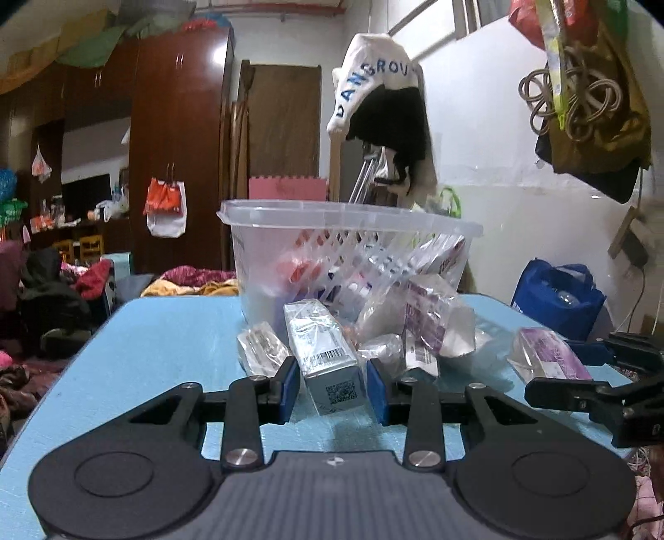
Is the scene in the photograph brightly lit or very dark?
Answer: Brightly lit
Please determine how far apart pixel column 446, row 231 and pixel column 360, row 181 are. I need it in cm.
Answer: 178.6 centimeters
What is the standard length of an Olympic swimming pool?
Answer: 50 metres
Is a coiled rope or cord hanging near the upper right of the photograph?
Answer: Yes, it is.
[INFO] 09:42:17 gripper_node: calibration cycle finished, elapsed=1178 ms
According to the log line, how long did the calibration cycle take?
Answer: The calibration cycle took 1178 ms.
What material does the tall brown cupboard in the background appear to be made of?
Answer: Wood, apparently
